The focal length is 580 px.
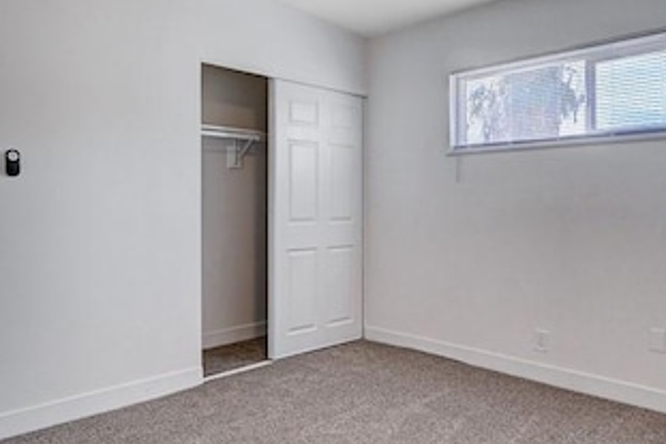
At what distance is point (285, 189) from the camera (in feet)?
14.5

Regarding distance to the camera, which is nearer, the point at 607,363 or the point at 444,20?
the point at 607,363

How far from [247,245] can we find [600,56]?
307 centimetres

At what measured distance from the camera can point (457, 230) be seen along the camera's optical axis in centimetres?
442

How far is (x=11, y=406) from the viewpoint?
115 inches

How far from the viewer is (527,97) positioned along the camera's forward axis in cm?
407

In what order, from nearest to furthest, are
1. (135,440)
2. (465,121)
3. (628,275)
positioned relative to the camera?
(135,440), (628,275), (465,121)

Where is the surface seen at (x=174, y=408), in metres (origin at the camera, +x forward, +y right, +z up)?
(3.34, -0.92, -1.08)

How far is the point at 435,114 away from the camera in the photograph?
455cm

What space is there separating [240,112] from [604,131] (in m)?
2.83

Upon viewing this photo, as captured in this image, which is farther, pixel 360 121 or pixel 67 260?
pixel 360 121

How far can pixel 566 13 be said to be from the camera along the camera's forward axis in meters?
3.78

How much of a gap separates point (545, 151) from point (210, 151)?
102 inches

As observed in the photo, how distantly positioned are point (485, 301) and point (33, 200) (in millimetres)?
3058

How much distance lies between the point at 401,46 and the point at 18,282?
3.37 metres

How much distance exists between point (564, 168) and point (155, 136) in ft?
8.67

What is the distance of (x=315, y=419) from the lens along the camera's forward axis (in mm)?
3210

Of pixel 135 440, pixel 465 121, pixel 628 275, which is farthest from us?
pixel 465 121

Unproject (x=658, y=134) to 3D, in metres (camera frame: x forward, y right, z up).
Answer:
(3.42, 1.90, 0.52)

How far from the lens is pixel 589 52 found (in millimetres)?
3709

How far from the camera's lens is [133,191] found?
3401mm

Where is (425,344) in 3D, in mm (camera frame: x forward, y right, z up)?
(4649, 727, -968)

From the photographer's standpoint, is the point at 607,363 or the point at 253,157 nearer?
the point at 607,363
